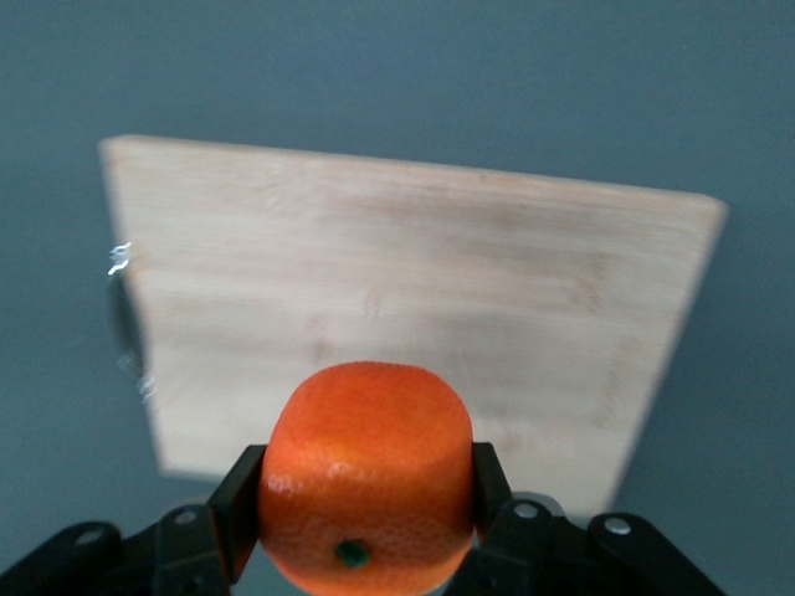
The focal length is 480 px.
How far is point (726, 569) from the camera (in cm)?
38.6
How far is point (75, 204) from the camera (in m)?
0.285
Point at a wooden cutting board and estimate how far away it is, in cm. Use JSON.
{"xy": [539, 292], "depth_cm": 27.7}
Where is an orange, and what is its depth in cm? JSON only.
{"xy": [365, 503], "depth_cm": 12.6}
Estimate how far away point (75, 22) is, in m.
0.243
